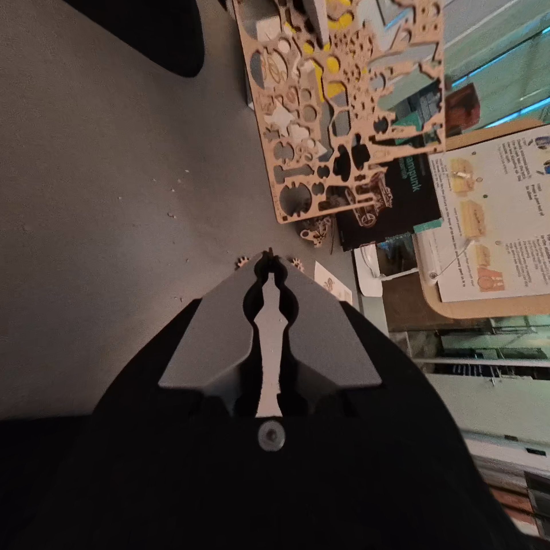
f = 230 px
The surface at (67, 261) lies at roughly 14 cm from the camera.
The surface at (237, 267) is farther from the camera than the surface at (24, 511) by 15 cm.
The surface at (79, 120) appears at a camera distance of 16 cm.
